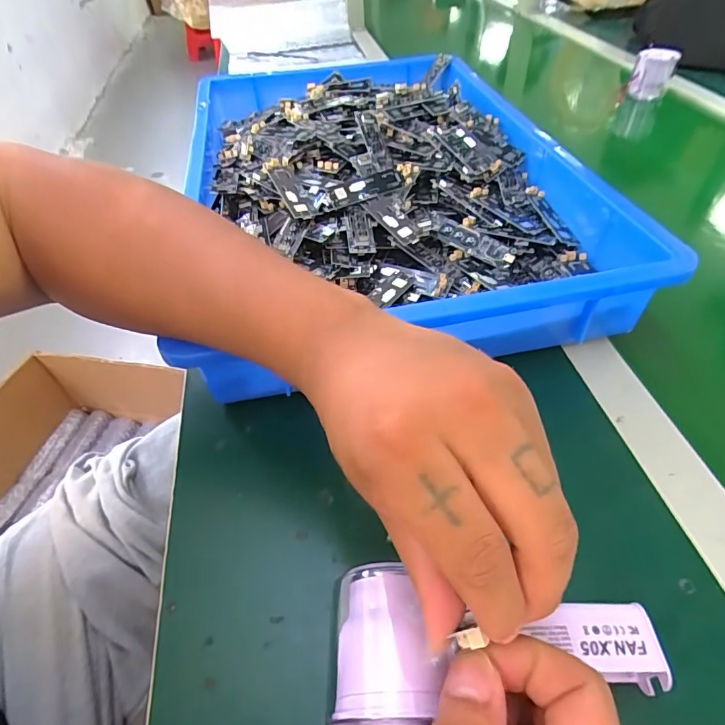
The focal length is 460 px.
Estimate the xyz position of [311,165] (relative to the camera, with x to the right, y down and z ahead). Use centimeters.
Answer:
(-5.4, -20.9, 49.1)

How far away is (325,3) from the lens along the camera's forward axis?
100.8 cm

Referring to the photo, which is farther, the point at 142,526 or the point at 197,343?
the point at 142,526

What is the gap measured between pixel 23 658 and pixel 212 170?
0.46 meters

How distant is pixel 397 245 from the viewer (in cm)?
43.6

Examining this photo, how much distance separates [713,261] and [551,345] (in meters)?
1.03

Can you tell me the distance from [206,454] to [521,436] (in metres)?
0.23

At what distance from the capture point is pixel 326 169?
482mm

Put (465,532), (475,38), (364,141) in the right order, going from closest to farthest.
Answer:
(465,532) < (364,141) < (475,38)

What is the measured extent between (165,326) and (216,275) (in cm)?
5.3

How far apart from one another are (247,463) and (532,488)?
21.8 centimetres

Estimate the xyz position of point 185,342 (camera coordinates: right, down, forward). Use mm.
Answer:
(-108, -12, 281)

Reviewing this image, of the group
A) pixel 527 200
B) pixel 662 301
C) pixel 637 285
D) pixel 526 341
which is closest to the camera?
pixel 637 285

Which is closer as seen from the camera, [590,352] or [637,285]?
[637,285]

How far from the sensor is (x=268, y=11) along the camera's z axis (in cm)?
103.2

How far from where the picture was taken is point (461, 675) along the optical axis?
168 mm

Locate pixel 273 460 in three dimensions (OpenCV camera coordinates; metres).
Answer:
(-0.061, 0.067, 0.316)

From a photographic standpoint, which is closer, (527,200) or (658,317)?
(527,200)

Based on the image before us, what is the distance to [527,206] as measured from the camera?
450 mm

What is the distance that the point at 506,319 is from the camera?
316 millimetres

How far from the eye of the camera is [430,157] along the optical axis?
496 mm

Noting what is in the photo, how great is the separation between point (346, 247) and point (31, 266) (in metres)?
0.24

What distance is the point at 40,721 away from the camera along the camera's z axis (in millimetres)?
325
